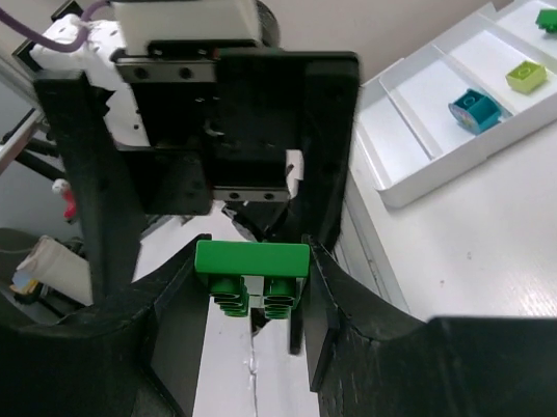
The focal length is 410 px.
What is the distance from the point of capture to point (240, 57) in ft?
0.541

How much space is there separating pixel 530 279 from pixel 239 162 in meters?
0.322

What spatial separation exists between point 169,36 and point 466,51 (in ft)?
2.034

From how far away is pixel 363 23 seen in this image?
71.1 centimetres

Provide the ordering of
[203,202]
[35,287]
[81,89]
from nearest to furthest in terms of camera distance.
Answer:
[81,89] < [203,202] < [35,287]

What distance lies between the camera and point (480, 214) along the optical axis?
464 millimetres

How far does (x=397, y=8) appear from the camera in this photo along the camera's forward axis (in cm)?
70.2

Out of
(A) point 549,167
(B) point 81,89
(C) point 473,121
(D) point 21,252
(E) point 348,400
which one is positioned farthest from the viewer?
(D) point 21,252

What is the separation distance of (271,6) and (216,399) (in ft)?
2.023

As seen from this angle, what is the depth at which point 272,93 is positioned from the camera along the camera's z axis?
6.93 inches

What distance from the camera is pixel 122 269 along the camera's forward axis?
0.199m

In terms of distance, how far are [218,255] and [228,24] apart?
10.5 centimetres

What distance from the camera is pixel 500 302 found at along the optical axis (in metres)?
0.395

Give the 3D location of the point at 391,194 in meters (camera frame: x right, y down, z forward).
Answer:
(0.144, -0.018, 0.525)

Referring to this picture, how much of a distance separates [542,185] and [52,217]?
2.821 meters

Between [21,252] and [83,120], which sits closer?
[83,120]

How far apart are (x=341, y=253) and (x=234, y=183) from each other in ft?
1.198

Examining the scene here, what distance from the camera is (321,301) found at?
0.091 m

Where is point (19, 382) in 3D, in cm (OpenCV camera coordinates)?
(-2.7, 1.8, 4.2)

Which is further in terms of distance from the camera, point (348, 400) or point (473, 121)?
point (473, 121)

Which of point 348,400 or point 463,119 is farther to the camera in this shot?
point 463,119

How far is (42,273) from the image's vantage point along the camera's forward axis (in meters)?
0.807

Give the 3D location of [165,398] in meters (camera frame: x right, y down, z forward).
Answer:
(-0.024, 0.040, 0.086)
